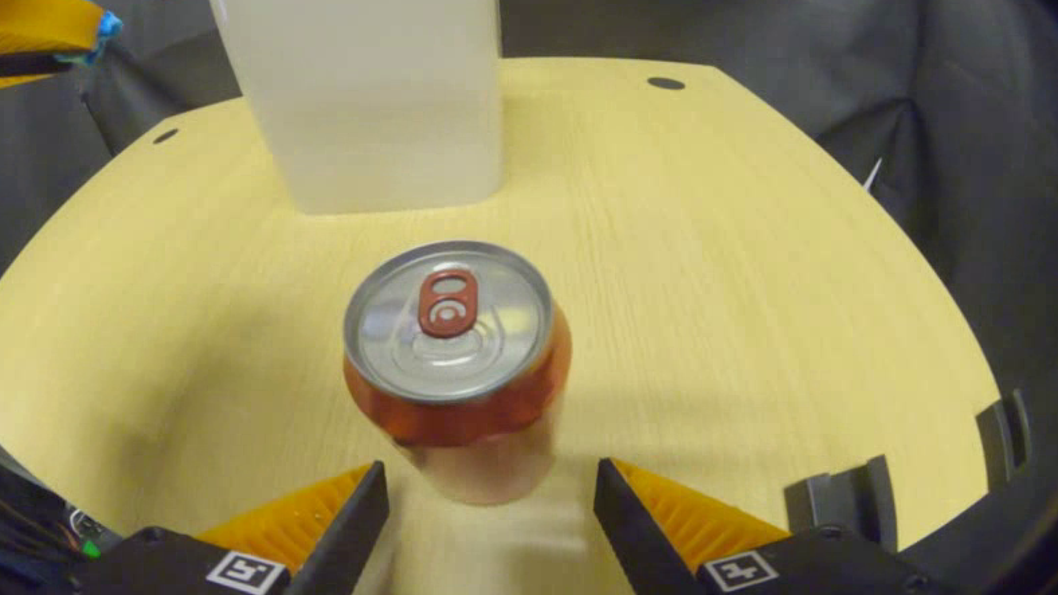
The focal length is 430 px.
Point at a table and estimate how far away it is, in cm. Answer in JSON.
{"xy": [768, 300], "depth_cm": 23.1}
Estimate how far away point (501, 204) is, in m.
0.322
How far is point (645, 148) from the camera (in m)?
0.369
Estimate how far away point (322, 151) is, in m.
0.286
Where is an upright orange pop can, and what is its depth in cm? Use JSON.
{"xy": [458, 367], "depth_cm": 10.2}
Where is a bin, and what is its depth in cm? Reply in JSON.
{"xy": [360, 31], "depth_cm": 21.1}
